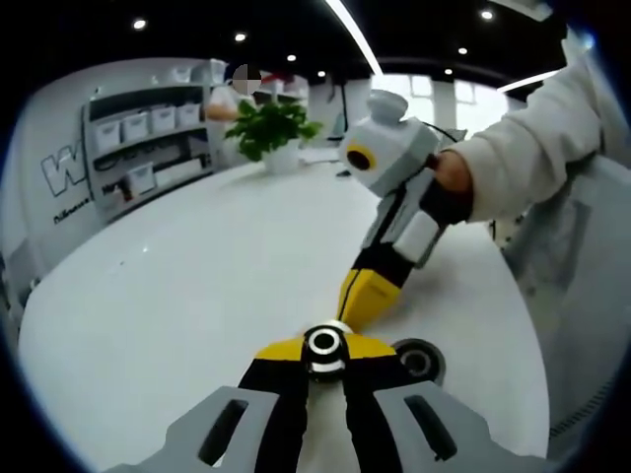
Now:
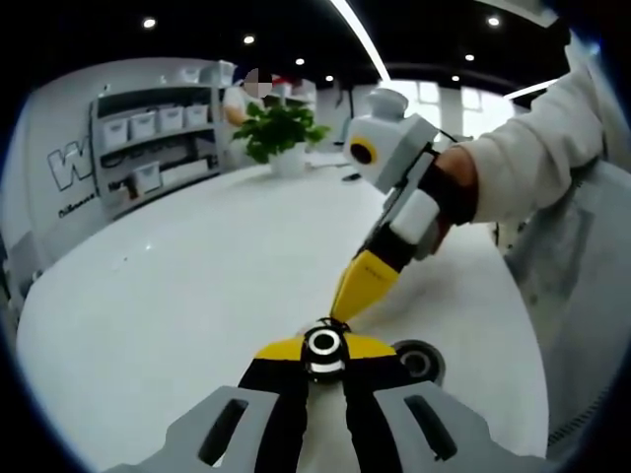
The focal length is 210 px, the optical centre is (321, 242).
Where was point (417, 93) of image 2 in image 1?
[410, 87]
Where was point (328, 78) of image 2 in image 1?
[321, 73]
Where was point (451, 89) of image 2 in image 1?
[444, 82]
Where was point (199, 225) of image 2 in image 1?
[194, 226]
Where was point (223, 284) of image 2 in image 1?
[220, 286]
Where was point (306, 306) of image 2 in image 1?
[305, 305]
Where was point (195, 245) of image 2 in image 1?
[191, 247]
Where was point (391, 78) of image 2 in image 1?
[384, 72]
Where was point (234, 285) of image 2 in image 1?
[231, 286]
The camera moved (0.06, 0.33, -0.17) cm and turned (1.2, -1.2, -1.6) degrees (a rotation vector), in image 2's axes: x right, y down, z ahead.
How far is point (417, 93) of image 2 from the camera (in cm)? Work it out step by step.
In image 1: (410, 87)
Lens distortion: too large to triangulate
Estimated depth: about 369.6 cm
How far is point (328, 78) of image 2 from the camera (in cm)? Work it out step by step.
In image 1: (321, 73)
Lens distortion: too large to triangulate
Estimated depth: about 397.2 cm
